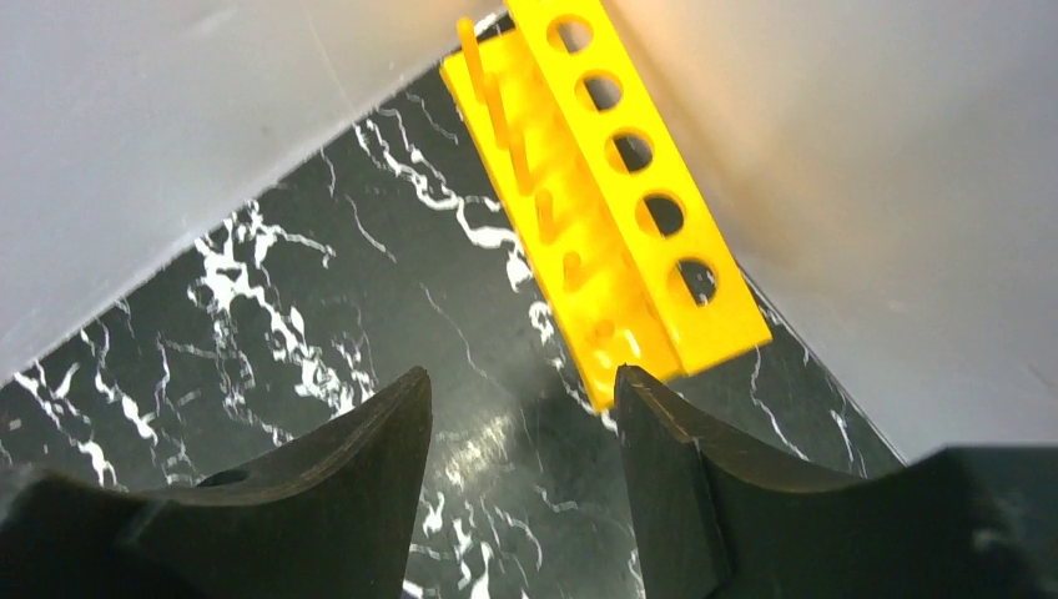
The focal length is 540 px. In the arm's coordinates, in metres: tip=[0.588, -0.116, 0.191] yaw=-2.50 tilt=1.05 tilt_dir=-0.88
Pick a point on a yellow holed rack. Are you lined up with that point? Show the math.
Yellow holed rack: pixel (633, 318)
Spot straight below the gripper: (539, 385)
Gap right in the image ≈ 0.053 m
Gap up in the image ≈ 0.036 m
Image right, in the arm's axes = (cos(yaw), sin(yaw)) = (cos(-2.50), sin(-2.50)) = (-0.801, -0.598)
Image up, in the arm's axes = (-sin(yaw), cos(yaw)) = (0.598, -0.801)
Move = gap right × image right + gap up × image up = 0.053 × (-0.801, -0.598) + 0.036 × (0.598, -0.801) = (-0.021, -0.061) m
Goal = tip + move = (0.588, -0.116) + (-0.021, -0.061) = (0.567, -0.177) m
Distance to move = √((-0.021)² + (-0.061)²) = 0.065 m
Lined up (within 0.02 m)? 0.065 ≥ 0.02, so no
